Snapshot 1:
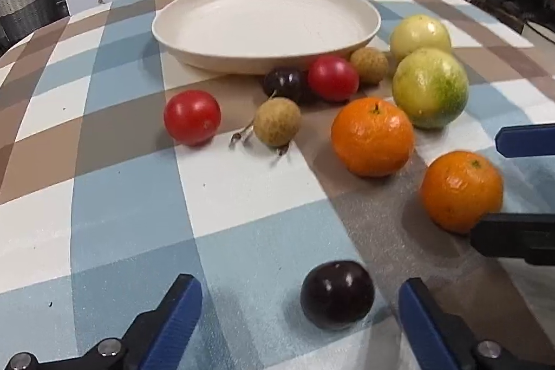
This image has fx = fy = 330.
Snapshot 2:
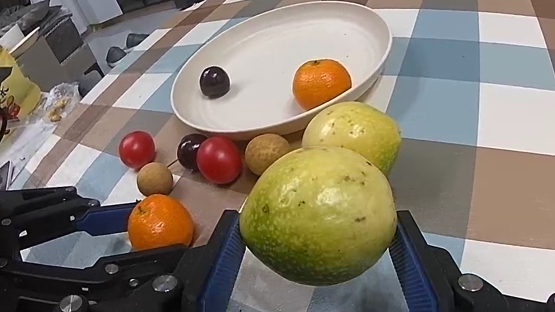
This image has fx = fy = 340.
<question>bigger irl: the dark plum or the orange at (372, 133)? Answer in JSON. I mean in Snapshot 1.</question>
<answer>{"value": "orange"}</answer>
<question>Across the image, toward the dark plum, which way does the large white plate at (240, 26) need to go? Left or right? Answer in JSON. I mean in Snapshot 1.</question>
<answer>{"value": "right"}</answer>
